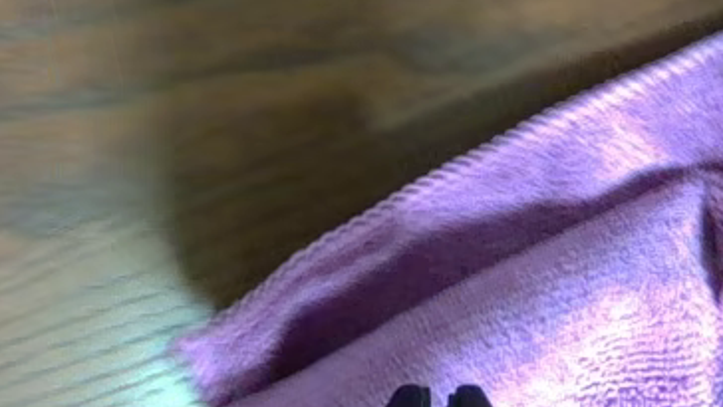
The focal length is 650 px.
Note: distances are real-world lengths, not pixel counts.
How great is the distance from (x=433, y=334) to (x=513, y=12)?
0.217ft

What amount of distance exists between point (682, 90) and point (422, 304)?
0.228 ft

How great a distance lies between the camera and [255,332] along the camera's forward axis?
12.7 centimetres

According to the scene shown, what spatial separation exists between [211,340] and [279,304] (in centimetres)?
1.6

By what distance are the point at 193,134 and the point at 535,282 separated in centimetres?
7.2

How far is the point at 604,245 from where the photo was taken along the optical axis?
0.119 m

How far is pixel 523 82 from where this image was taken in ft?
0.429

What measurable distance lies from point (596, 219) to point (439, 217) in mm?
31

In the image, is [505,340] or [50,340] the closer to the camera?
[505,340]

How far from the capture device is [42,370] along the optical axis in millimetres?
137

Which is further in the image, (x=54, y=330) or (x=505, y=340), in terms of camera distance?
(x=54, y=330)

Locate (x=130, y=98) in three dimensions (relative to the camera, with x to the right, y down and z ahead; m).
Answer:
(-0.044, -0.020, 0.128)

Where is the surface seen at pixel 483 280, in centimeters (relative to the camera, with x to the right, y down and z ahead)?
(2.3, 1.5, 12.1)

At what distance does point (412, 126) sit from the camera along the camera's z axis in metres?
0.132

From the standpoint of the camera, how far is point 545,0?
12.8 cm

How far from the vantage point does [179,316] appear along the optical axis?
0.448 ft

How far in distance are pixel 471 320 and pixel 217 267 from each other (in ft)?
0.174

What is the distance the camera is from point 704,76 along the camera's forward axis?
0.417 ft

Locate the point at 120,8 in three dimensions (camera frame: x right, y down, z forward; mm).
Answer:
(-45, -36, 125)

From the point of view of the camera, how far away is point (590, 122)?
0.416 feet
